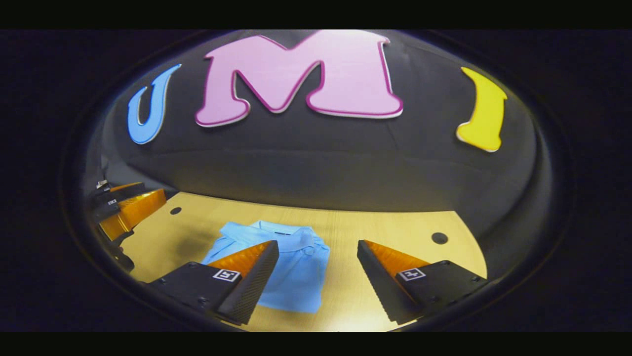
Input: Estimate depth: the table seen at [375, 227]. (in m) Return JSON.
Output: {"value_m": 0.412}
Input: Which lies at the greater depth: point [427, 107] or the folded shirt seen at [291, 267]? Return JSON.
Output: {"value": "folded shirt seen at [291, 267]"}
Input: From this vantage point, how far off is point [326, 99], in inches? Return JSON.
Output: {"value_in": 9.3}
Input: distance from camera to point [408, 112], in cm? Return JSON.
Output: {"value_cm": 23.2}
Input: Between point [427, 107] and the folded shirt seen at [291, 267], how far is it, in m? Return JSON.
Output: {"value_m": 0.456}
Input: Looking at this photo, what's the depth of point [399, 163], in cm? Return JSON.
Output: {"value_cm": 31.6}
